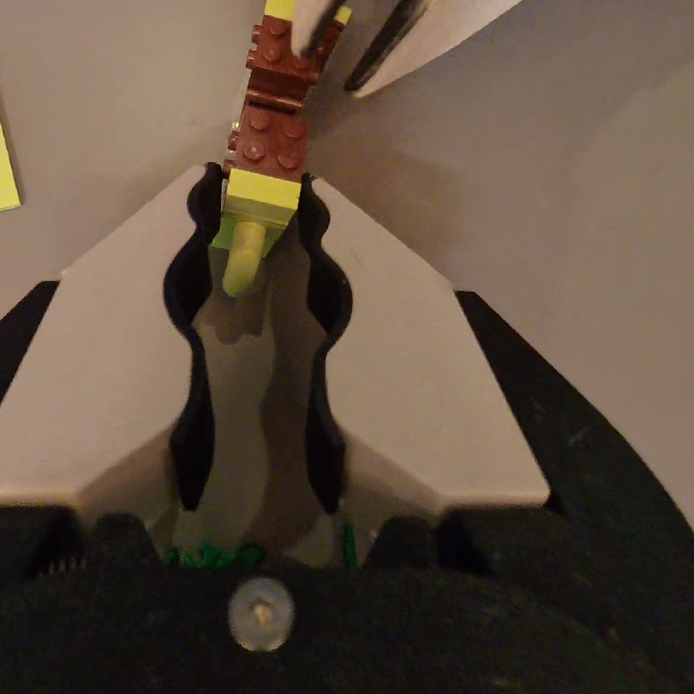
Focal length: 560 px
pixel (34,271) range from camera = 14 cm
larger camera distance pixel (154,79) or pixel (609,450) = Pixel (154,79)
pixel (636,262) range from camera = 20 cm
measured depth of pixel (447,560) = 7 cm
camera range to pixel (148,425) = 7 cm
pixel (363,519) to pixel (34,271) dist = 11 cm
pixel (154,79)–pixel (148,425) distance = 13 cm
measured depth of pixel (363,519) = 8 cm
